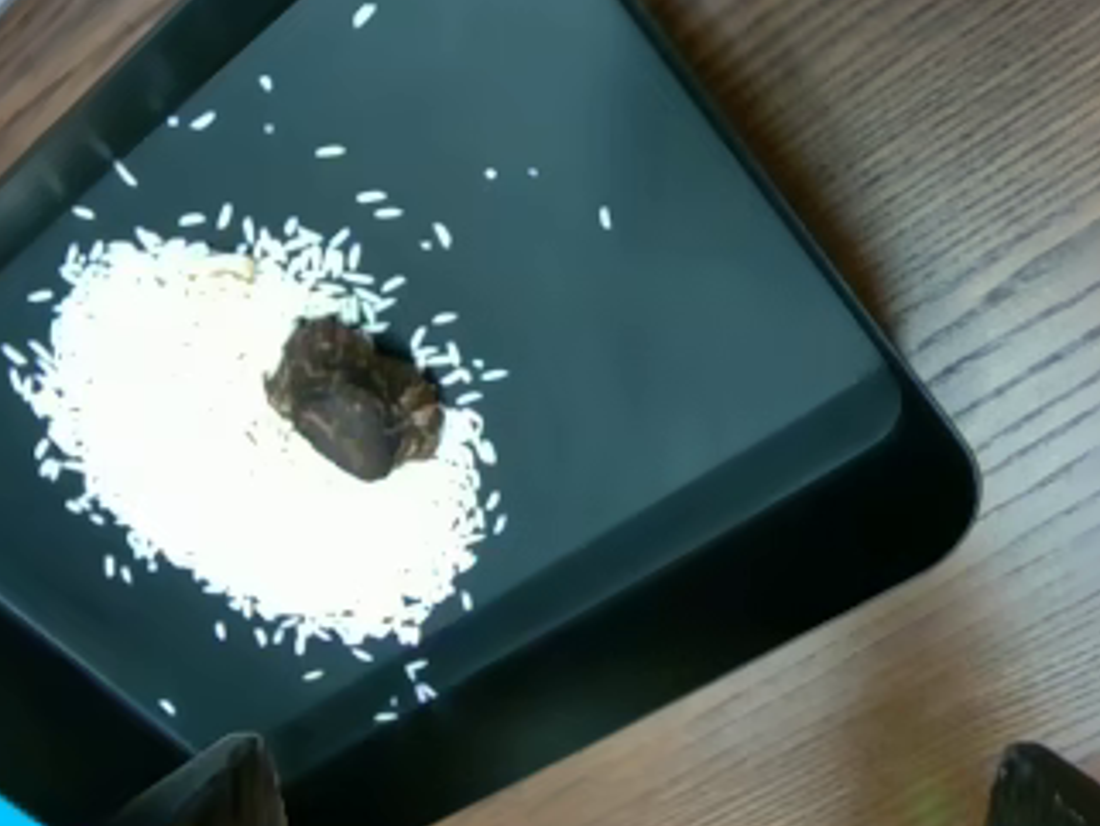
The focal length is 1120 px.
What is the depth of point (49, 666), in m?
0.33
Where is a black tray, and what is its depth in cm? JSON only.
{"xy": [673, 190], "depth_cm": 25.2}
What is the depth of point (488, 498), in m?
0.30
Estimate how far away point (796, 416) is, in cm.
28.0
